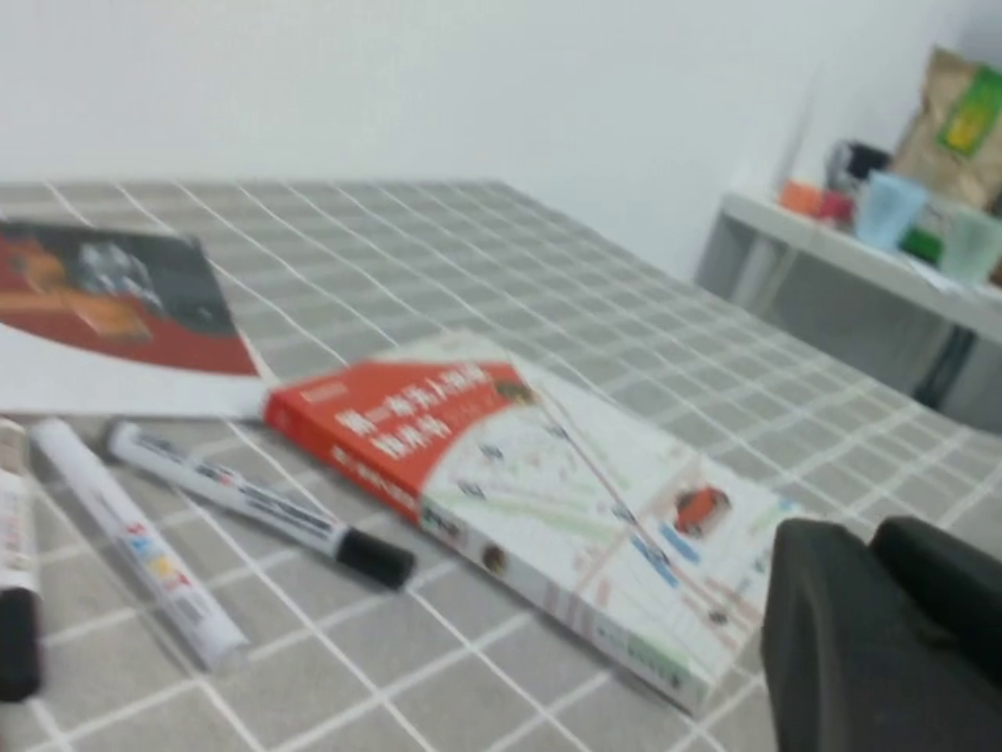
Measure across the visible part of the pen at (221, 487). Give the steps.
Physical span ~ 14.4 cm
Endpoints: (107, 434), (409, 574)
Span in the image = sqrt((409 - 107)**2 + (574 - 434)**2) = 333 px
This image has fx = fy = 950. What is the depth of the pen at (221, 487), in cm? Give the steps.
Distance = focal length * physical span / span in the image = 950 * 14.4 / 333 = 41.1 cm
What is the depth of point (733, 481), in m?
0.521
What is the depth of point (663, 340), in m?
0.715
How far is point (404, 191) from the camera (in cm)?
86.2
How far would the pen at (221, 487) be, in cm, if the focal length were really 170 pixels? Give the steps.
Distance = focal length * physical span / span in the image = 170 * 14.4 / 333 = 7.4 cm
